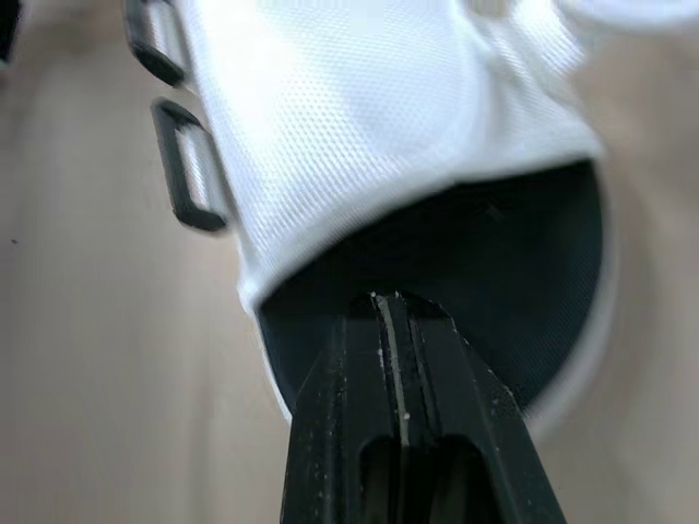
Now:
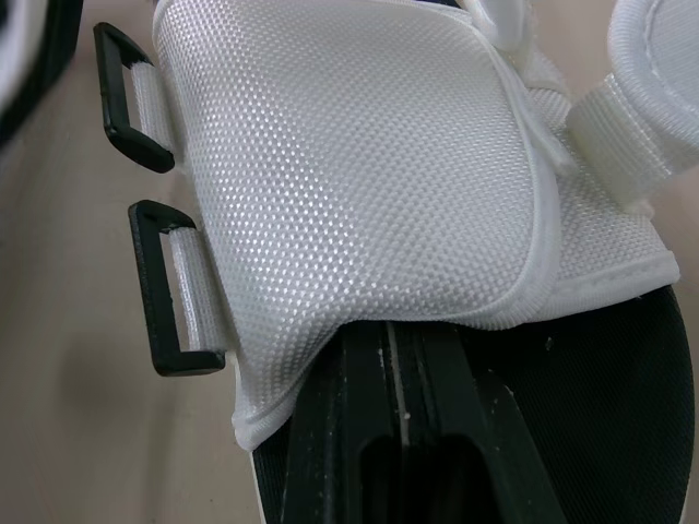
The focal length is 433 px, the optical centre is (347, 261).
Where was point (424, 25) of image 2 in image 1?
out of view
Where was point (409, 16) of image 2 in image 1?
out of view
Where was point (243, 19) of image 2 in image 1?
out of view
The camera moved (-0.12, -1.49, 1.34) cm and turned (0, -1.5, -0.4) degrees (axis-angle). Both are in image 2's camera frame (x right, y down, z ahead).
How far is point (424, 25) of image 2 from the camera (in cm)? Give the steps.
In image 1: out of view, so can't triangulate
Depth by eye ≈ 9.9 cm
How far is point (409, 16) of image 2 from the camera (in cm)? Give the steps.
In image 1: out of view, so can't triangulate
Depth by eye ≈ 9.9 cm
